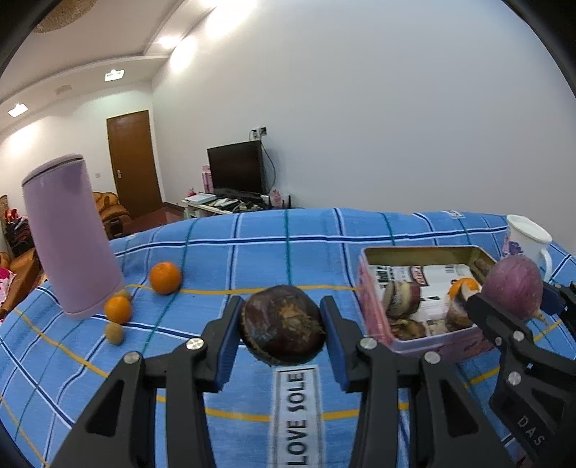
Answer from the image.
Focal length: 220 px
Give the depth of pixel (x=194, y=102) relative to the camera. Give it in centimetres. Estimated at 213.5 centimetres.
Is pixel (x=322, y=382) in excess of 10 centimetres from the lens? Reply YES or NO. YES
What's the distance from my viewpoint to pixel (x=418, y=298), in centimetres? Estimated at 18.9 centimetres.
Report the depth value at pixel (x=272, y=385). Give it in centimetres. That's 15.3 centimetres.
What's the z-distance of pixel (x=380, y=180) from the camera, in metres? Roughly 1.171 metres from the viewpoint.
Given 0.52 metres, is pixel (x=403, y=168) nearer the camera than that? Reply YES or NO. NO
